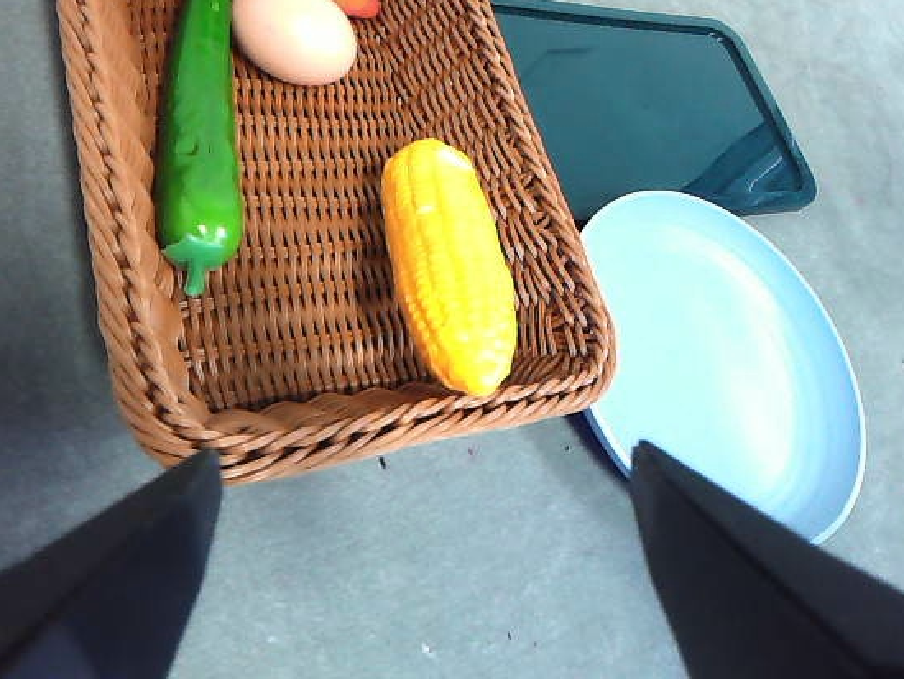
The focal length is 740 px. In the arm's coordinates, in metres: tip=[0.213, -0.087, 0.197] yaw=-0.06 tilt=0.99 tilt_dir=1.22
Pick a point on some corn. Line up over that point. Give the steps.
Corn: at (454, 283)
Going straight down, the gripper lands at: (230, 628)
Gap right in the picture ~ 0.053 m
Gap up in the picture ~ 0.107 m
Picture right, in the arm's axes = (cos(yaw), sin(yaw)) = (cos(-0.06), sin(-0.06)) = (0.998, -0.060)
Picture up, in the arm's axes = (-sin(yaw), cos(yaw)) = (0.060, 0.998)
Move = gap right * picture right + gap up * picture up = 0.053 * (0.998, -0.060) + 0.107 * (0.060, 0.998) = (0.059, 0.104) m
New position = tip + move = (0.213, -0.087) + (0.059, 0.104) = (0.272, 0.017) m
Distance to move = sqrt(0.059**2 + 0.104**2) = 0.120 m
Lined up before the move (within 0.02 m)? 0.120 >= 0.02, so no
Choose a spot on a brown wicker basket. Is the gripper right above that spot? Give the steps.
Brown wicker basket: at (286, 370)
Going straight down, the gripper lands at: (230, 628)
Gap right in the picture ~ 0.006 m
Gap up in the picture ~ 0.093 m
Picture right, in the arm's axes = (cos(yaw), sin(yaw)) = (cos(-0.06), sin(-0.06)) = (0.998, -0.060)
Picture up, in the arm's axes = (-sin(yaw), cos(yaw)) = (0.060, 0.998)
Move = gap right * picture right + gap up * picture up = 0.006 * (0.998, -0.060) + 0.093 * (0.060, 0.998) = (0.012, 0.092) m
New position = tip + move = (0.213, -0.087) + (0.012, 0.092) = (0.225, 0.005) m
Distance to move = sqrt(0.012**2 + 0.092**2) = 0.093 m
Lined up (within 0.02 m)? 0.093 >= 0.02, so no
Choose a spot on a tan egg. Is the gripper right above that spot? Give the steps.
Tan egg: at (290, 28)
Going straight down, the gripper lands at: (230, 628)
Gap right in the picture ~ -0.017 m, after correcting for the viewing angle (in raw pixels, the point is right of the landing spot)
Gap up in the picture ~ 0.235 m
Picture right, in the arm's axes = (cos(yaw), sin(yaw)) = (cos(-0.06), sin(-0.06)) = (0.998, -0.060)
Picture up, in the arm's axes = (-sin(yaw), cos(yaw)) = (0.060, 0.998)
Move = gap right * picture right + gap up * picture up = -0.017 * (0.998, -0.060) + 0.235 * (0.060, 0.998) = (-0.003, 0.236) m
New position = tip + move = (0.213, -0.087) + (-0.003, 0.236) = (0.210, 0.149) m
Distance to move = sqrt((-0.003)**2 + 0.236**2) = 0.236 m
Lined up (within 0.02 m)? 0.236 >= 0.02, so no
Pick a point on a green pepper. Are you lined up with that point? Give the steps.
Green pepper: at (198, 173)
Going straight down, the gripper lands at: (230, 628)
Gap right in the picture ~ -0.043 m
Gap up in the picture ~ 0.149 m
Picture right, in the arm's axes = (cos(yaw), sin(yaw)) = (cos(-0.06), sin(-0.06)) = (0.998, -0.060)
Picture up, in the arm's axes = (-sin(yaw), cos(yaw)) = (0.060, 0.998)
Move = gap right * picture right + gap up * picture up = -0.043 * (0.998, -0.060) + 0.149 * (0.060, 0.998) = (-0.034, 0.151) m
New position = tip + move = (0.213, -0.087) + (-0.034, 0.151) = (0.179, 0.064) m
Distance to move = sqrt((-0.034)**2 + 0.151**2) = 0.155 m
Lined up (within 0.02 m)? 0.155 >= 0.02, so no
